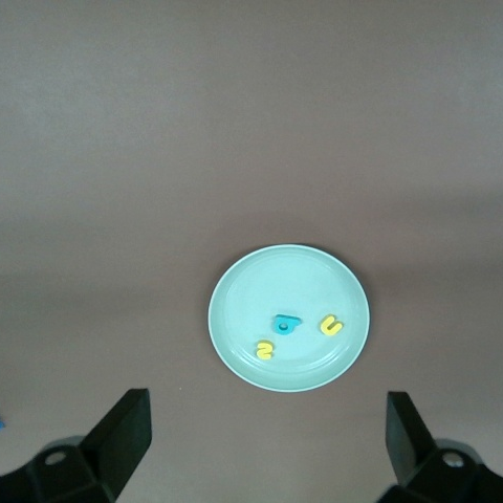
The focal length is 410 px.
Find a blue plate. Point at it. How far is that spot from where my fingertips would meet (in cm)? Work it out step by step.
Where the fingertips would meet: at (272, 400), depth ≈ 16.4 cm
Blue plate: at (288, 311), depth ≈ 51.6 cm
Ahead = object depth - fingertip depth = 51.6 - 16.4 = 35.2 cm
Right of the fingertips ≈ -0.2 cm
Down from the fingertips ≈ 1.4 cm
Straight-line distance = √(ahead² + right² + down²) = √(35.2² + (-0.2)² + 1.4²) = 35.2 cm
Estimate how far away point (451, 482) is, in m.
0.096
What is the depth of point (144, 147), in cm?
46.2
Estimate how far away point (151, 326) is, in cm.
52.5
